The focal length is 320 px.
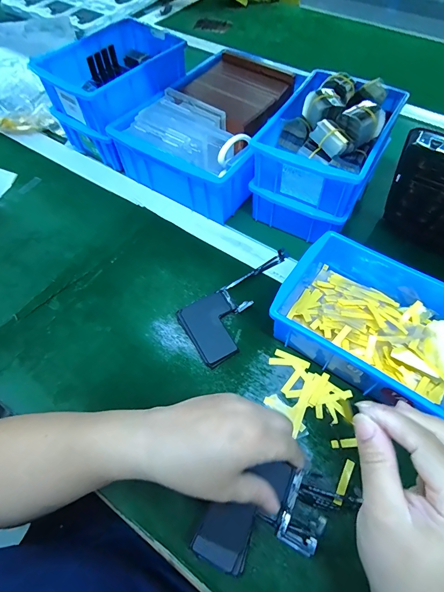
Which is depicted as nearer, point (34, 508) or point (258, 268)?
point (34, 508)

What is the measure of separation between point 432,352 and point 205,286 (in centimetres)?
26.5

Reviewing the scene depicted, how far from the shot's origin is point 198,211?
0.484 meters

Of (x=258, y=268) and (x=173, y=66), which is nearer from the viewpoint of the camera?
(x=258, y=268)

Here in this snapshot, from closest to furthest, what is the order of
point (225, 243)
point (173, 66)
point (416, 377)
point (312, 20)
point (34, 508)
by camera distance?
1. point (34, 508)
2. point (416, 377)
3. point (225, 243)
4. point (173, 66)
5. point (312, 20)

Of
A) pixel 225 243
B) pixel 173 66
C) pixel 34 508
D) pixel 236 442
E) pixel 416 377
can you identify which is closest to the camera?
pixel 236 442

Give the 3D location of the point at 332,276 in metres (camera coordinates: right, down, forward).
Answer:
(0.136, -0.023, 0.392)

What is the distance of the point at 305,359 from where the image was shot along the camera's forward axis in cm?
35.8

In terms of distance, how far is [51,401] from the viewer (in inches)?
13.50

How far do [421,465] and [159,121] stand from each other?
507mm

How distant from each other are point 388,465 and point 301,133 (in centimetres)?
37.2

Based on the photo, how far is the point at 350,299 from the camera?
363 mm

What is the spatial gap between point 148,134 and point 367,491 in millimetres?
491

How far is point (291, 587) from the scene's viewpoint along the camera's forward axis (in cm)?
25.5

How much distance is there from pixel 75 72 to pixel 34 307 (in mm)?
394

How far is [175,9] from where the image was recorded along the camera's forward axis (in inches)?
35.72

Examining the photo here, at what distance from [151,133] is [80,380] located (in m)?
0.350

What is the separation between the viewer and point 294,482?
0.255m

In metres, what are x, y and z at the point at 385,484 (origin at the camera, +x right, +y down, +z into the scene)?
(0.092, 0.106, 0.174)

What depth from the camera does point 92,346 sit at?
14.66 inches

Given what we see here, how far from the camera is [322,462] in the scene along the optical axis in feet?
0.988

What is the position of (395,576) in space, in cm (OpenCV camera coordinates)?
(9.0, 14.6, 16.0)

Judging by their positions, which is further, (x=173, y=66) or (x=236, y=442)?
(x=173, y=66)
